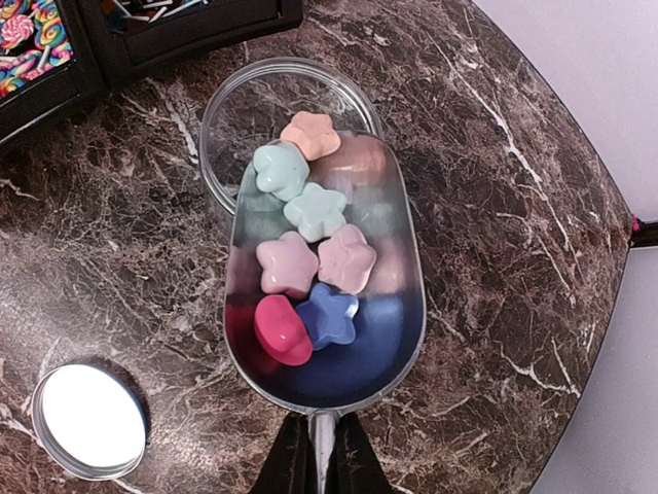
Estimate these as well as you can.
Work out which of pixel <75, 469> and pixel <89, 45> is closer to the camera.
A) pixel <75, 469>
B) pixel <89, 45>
B) pixel <89, 45>
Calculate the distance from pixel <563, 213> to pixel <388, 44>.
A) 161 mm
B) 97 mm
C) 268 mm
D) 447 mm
C) 268 mm
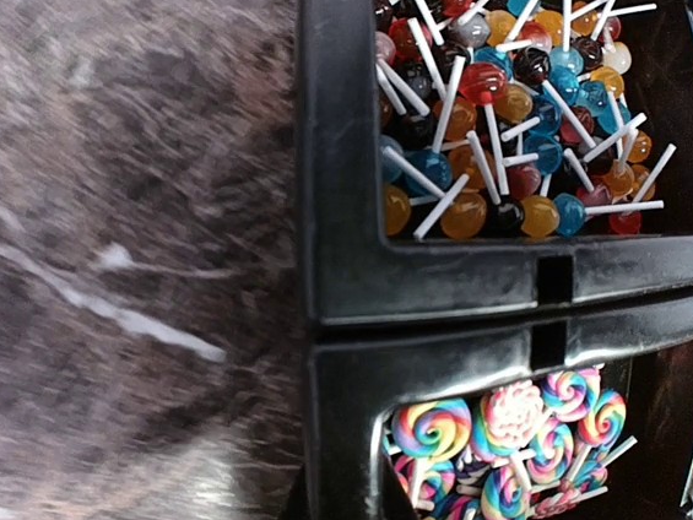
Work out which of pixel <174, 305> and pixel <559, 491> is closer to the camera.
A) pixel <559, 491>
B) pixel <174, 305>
B) pixel <174, 305>
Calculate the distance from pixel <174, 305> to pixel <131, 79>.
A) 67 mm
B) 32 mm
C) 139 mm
A) 67 mm
